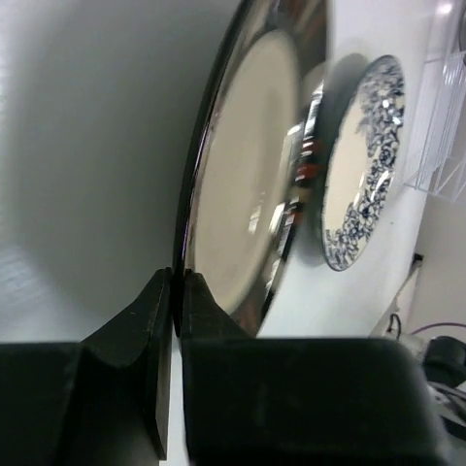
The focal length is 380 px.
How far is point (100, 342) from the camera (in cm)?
8.0
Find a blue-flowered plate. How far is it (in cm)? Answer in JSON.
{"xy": [361, 111], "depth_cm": 37.0}
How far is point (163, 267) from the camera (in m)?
0.21
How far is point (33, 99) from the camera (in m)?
0.14
